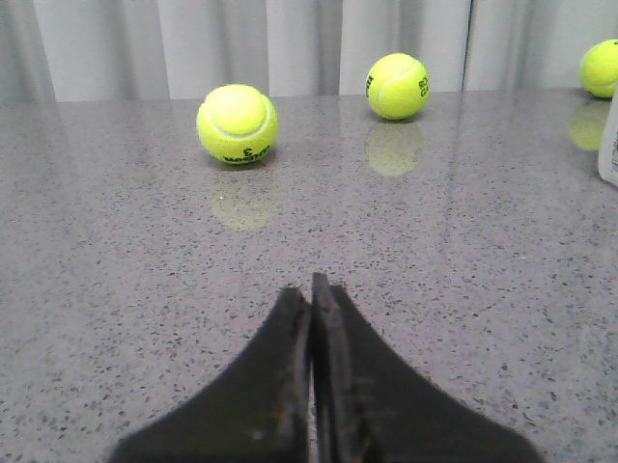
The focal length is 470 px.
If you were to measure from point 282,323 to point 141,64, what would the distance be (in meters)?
0.63

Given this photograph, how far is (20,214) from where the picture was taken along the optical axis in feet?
1.16

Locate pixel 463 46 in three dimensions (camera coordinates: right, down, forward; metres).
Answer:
(0.198, -0.210, 0.614)

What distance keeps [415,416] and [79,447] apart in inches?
6.30

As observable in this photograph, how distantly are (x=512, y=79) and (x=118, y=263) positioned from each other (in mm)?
563

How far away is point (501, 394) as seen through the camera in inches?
7.35

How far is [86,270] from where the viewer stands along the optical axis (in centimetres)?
28.2

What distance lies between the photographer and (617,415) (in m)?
0.17

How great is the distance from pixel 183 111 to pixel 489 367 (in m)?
0.50

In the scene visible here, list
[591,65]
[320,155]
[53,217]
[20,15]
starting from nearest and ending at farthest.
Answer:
[53,217] < [320,155] < [591,65] < [20,15]

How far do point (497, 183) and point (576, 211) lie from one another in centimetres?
6.0

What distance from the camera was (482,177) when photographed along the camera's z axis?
37.1cm

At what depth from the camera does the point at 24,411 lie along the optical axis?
0.19 m

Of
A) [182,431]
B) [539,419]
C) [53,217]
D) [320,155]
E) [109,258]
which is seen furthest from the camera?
[320,155]

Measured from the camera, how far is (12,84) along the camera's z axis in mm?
657

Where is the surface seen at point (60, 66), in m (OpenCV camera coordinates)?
(-0.331, -0.191, 0.633)

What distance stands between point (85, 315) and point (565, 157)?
0.38 metres

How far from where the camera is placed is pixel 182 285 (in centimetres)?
26.2

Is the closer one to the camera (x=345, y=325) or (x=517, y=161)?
(x=345, y=325)

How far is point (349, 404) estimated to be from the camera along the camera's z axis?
0.07 m

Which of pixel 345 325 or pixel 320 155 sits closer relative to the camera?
pixel 345 325

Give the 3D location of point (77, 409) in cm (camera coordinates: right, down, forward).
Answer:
(-9.3, 8.0, 19.1)

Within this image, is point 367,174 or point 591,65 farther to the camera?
point 591,65
